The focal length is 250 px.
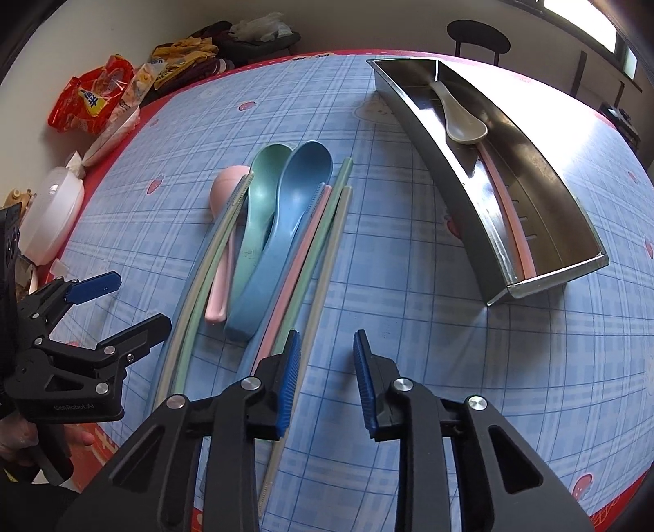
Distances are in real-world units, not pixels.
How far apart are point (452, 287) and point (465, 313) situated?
0.018m

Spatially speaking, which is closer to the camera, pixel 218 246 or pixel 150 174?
pixel 218 246

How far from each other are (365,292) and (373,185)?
0.272 feet

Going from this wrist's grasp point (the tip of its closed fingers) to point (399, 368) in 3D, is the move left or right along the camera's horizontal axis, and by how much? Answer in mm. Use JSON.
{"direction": "right", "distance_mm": 38}

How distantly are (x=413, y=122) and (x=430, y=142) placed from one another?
0.037 metres

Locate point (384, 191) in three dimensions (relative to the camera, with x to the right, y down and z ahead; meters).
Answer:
(0.042, -0.058, 0.171)

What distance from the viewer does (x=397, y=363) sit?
4.84 inches

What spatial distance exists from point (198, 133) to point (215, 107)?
2.93 inches

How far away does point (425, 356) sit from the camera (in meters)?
0.121

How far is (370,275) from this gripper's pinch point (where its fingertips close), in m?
0.046

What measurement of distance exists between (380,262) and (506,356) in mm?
96

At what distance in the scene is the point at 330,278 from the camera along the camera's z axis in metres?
0.148

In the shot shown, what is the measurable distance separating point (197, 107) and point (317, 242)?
381 mm

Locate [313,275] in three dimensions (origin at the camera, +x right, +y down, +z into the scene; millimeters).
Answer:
(-7, 2, 153)

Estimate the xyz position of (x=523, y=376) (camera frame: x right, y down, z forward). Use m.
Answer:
(0.114, 0.060, 0.102)

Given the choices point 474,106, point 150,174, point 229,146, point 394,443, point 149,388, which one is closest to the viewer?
point 394,443

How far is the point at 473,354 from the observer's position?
0.116 m

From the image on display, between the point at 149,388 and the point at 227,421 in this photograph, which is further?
the point at 149,388

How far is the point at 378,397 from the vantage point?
0.075 m

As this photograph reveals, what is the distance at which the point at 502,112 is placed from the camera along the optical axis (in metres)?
0.140

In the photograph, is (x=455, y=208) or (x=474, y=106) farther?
(x=474, y=106)

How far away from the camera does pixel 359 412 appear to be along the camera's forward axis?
4.55 inches

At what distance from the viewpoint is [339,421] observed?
0.378 feet

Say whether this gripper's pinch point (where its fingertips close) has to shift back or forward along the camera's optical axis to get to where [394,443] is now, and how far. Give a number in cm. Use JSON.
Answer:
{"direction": "back", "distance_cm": 2.4}

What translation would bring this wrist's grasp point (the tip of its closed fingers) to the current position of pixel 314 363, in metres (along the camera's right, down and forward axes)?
(-0.007, 0.013, 0.002)

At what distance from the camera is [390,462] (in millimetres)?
100

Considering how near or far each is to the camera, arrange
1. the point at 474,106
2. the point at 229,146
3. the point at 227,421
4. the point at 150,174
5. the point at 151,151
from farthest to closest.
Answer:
the point at 151,151, the point at 150,174, the point at 229,146, the point at 474,106, the point at 227,421
